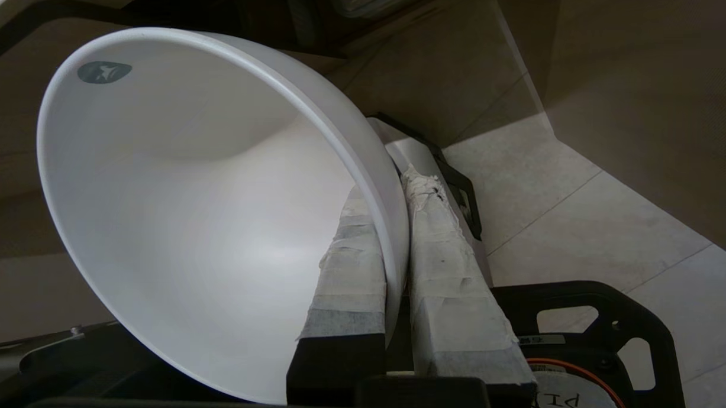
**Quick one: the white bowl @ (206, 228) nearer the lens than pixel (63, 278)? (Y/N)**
Y

